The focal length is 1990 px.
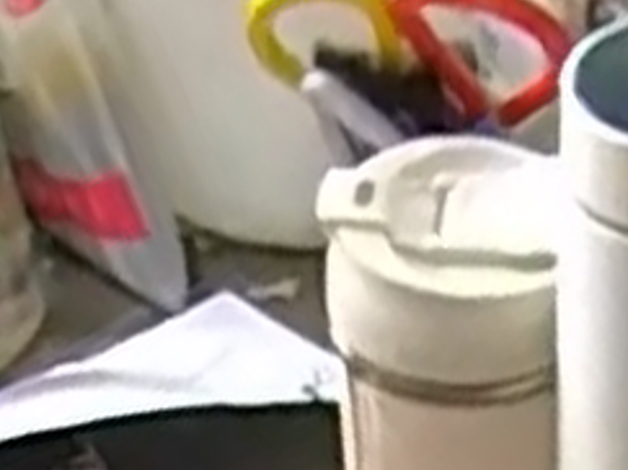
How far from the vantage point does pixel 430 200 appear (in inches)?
23.27

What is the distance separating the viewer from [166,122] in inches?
30.68

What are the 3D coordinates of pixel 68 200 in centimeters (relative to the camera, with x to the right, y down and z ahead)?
(-9.9, -1.4, 80.2)

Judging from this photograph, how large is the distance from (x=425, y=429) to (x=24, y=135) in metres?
0.288

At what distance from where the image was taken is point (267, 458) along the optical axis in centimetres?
69.1

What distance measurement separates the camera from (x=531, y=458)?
1.965ft

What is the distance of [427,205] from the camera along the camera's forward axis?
590 millimetres

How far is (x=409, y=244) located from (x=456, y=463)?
0.075m

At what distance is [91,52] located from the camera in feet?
2.548

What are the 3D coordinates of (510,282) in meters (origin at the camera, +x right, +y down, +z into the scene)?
(0.055, 0.013, 0.560)

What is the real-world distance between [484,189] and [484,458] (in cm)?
8.2

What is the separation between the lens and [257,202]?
0.794 m

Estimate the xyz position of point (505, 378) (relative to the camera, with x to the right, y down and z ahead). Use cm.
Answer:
(5.5, 4.2, 57.8)

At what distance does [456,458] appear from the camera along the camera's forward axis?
60.4 centimetres

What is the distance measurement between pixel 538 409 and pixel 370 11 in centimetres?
14.0

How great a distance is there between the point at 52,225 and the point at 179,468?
0.182 meters

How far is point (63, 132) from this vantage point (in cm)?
81.8

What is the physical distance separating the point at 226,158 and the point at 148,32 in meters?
0.060
